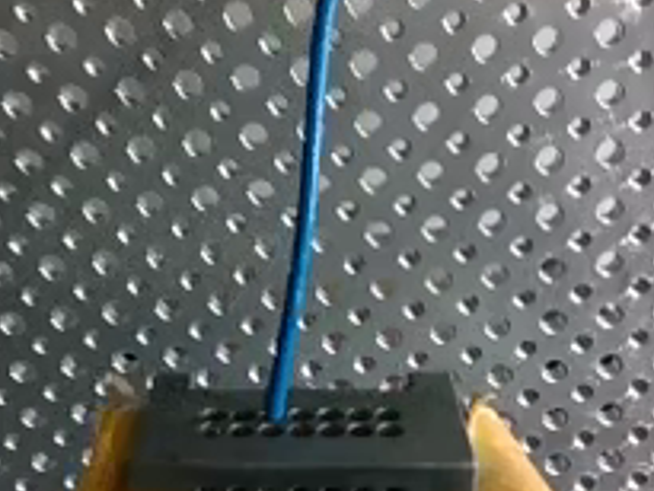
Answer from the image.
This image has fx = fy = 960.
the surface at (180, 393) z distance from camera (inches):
5
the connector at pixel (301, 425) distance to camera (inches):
5
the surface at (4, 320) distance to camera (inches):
14
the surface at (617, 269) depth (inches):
14
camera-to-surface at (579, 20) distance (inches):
13
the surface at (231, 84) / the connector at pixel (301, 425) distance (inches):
9
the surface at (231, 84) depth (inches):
13
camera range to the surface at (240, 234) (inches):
14
